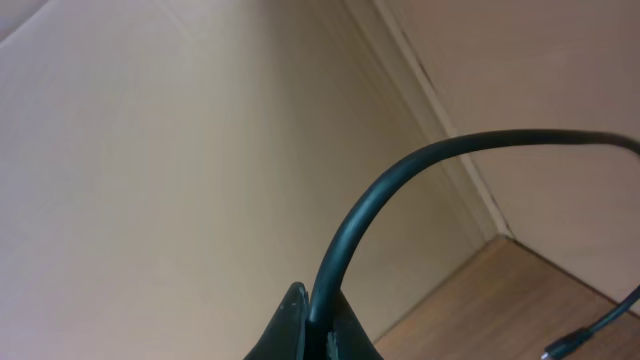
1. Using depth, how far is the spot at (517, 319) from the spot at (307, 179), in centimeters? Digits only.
41.5
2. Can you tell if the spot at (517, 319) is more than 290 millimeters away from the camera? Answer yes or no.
yes
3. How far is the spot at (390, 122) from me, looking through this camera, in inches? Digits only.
19.9
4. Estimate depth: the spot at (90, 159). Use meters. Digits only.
0.409
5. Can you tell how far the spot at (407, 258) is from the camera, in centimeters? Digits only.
61.5
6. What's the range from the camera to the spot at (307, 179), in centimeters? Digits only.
49.8
